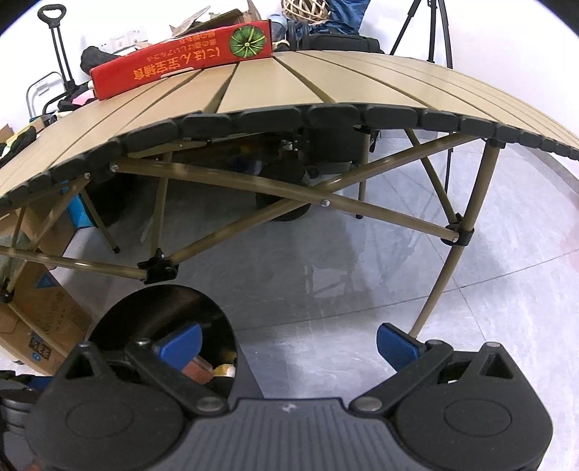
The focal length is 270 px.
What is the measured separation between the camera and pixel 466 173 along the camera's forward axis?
3.428 feet

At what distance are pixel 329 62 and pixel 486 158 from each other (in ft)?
0.718

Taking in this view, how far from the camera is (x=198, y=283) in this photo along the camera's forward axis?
70.1cm

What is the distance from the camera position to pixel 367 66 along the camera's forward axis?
24.1 centimetres

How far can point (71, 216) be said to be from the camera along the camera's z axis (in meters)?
0.891

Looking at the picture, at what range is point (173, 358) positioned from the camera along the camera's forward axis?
0.320 ft

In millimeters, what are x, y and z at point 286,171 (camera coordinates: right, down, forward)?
(-11, -249, 720)

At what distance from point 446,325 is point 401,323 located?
0.121 meters

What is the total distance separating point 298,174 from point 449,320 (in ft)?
1.820

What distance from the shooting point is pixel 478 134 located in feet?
0.403

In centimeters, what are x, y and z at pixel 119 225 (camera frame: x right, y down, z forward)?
(-68.9, -14.7, 92.1)

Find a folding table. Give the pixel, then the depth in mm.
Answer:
[325, 94], 130 mm

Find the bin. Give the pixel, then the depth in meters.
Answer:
[152,308], 0.353 meters

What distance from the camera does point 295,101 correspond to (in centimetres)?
12.0

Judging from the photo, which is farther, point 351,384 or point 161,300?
point 351,384

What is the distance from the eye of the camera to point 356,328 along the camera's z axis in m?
0.588

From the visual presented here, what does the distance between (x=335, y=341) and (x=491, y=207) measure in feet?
2.896

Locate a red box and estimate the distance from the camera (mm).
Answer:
[178,67], 341 mm

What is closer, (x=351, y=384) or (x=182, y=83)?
(x=182, y=83)

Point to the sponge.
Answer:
(195, 367)

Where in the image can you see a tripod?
[434,28]

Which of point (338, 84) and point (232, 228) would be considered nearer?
point (338, 84)
